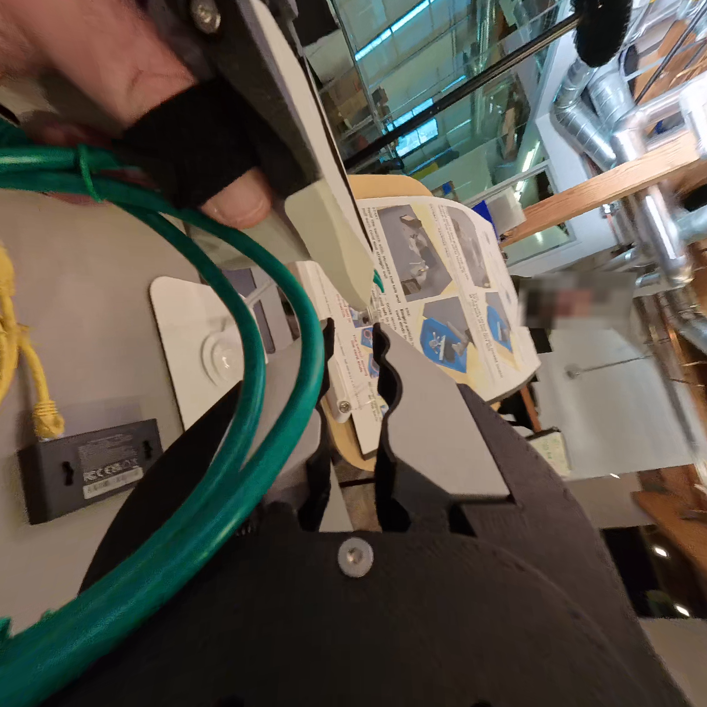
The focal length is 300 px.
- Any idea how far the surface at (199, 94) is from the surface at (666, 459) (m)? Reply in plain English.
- It's about 5.37 metres.
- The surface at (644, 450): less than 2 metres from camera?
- Nope
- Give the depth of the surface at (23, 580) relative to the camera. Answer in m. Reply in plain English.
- 0.19 metres, roughly.
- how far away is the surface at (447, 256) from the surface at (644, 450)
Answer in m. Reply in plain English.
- They're about 4.94 metres apart.
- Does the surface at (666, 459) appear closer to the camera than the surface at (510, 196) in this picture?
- Nope
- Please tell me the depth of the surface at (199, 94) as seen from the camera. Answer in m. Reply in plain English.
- 0.07 metres from the camera.
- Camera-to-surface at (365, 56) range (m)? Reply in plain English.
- Somewhere near 4.46 metres.
